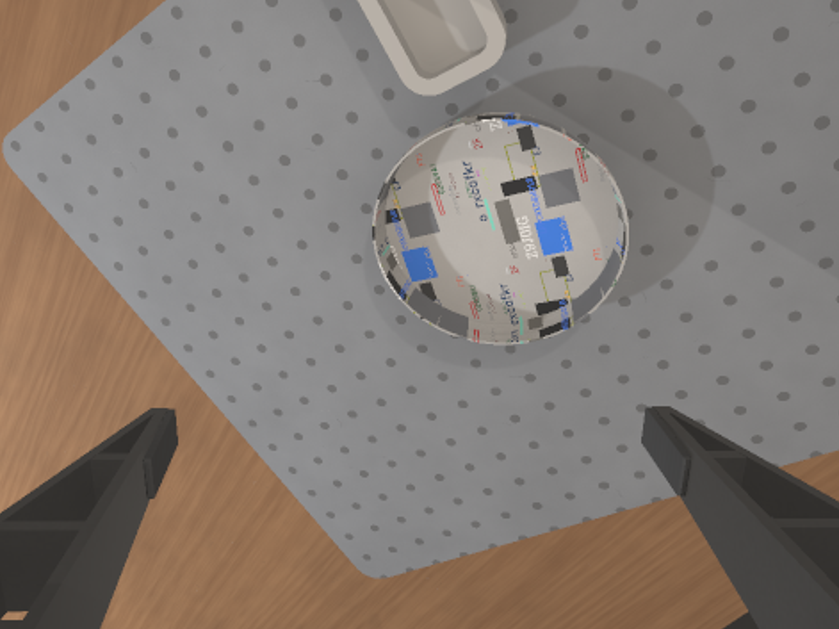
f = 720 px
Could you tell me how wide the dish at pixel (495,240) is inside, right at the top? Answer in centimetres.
13.1

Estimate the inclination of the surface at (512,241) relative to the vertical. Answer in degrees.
90

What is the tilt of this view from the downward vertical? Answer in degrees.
34

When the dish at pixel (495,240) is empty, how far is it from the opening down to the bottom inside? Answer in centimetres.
1.9

